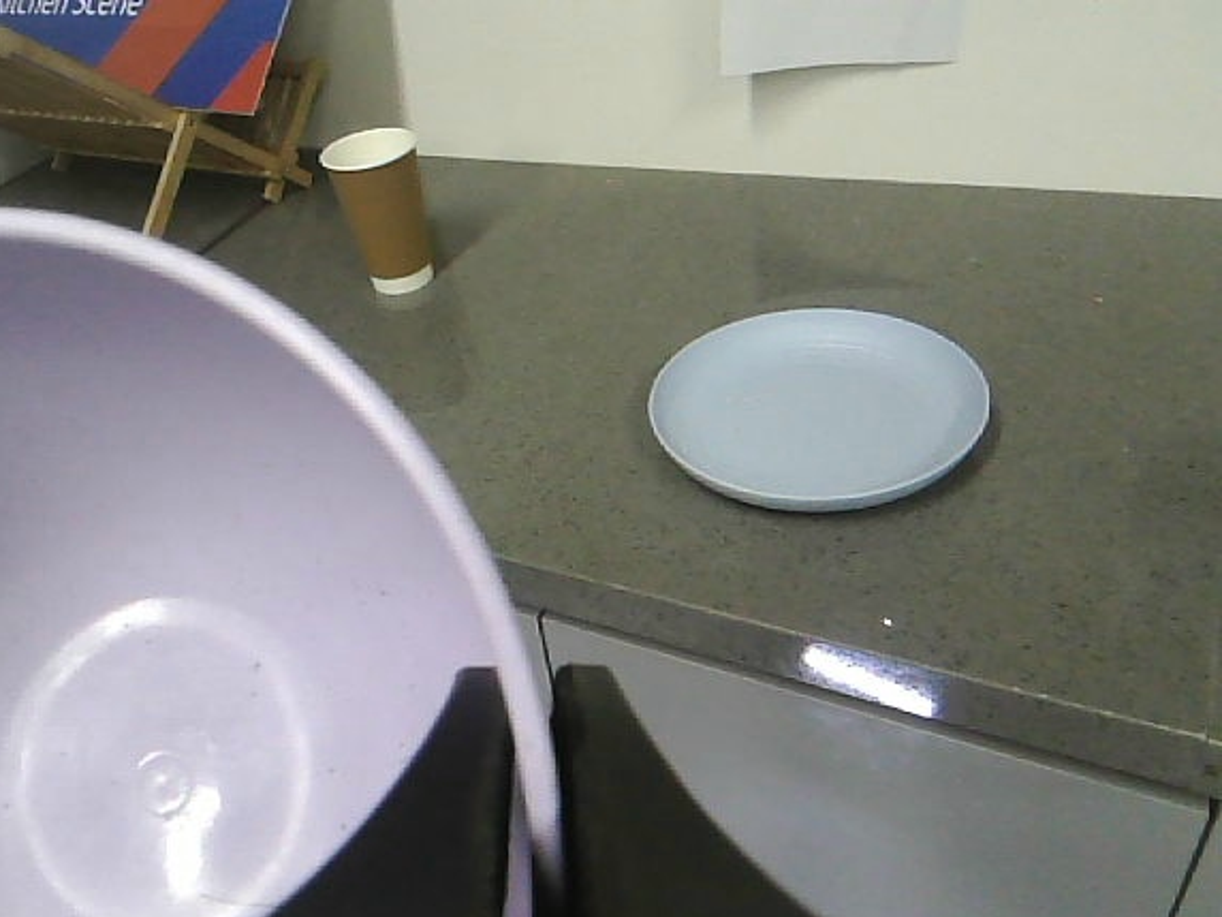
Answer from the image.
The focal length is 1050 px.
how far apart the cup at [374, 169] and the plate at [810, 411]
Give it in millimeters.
about 442mm

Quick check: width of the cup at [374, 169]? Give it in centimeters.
about 7.1cm

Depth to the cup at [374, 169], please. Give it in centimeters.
about 93.4cm

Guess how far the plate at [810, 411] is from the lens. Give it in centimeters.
about 76.5cm

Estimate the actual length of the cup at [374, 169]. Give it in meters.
about 0.151m

